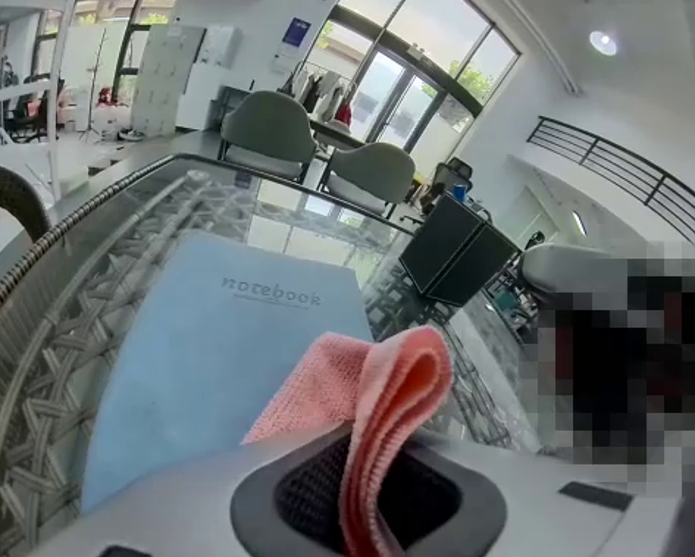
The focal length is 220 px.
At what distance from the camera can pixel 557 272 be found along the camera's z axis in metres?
0.09

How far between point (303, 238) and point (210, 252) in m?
0.14

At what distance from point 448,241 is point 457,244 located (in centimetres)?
1.5

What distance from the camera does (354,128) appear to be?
412.8 cm

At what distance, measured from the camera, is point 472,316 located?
329 millimetres

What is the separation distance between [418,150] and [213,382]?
17.743 ft

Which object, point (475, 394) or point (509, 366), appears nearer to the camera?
point (475, 394)

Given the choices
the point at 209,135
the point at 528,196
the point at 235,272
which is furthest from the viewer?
the point at 528,196

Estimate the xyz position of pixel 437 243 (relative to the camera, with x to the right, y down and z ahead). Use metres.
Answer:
(0.113, -0.047, 0.270)

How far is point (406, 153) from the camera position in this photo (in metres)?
1.04

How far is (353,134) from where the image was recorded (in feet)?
13.76

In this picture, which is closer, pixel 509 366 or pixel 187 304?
pixel 187 304

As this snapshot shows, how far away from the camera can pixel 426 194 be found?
282.9cm

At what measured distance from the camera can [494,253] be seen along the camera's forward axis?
0.800 ft

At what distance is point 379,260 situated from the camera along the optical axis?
0.33 m

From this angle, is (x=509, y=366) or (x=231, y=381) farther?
(x=509, y=366)

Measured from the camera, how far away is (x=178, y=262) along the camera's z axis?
13.4 centimetres

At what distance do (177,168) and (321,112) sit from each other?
13.905ft

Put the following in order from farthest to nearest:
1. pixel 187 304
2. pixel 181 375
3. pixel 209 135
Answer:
pixel 209 135
pixel 187 304
pixel 181 375

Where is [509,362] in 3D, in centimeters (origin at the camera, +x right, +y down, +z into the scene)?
(24.5, 12.1, 27.2)

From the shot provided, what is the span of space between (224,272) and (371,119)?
16.674 ft

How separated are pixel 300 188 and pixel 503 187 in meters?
6.23

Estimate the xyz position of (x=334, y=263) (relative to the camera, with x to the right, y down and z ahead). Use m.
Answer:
(-0.016, -0.018, 0.267)
